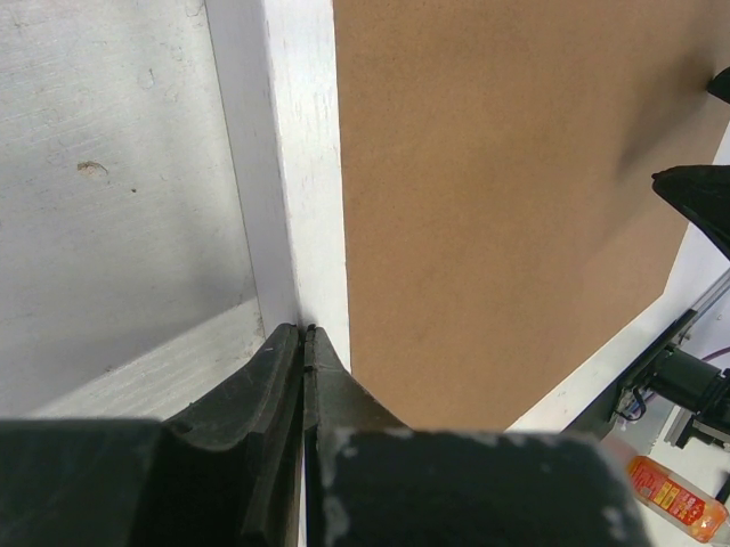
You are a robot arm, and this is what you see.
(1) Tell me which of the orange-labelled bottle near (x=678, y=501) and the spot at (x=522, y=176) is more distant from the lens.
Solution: the orange-labelled bottle near (x=678, y=501)
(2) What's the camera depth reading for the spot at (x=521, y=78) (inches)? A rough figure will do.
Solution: approx. 7 inches
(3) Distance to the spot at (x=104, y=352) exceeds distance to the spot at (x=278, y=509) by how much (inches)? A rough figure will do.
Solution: approx. 2 inches
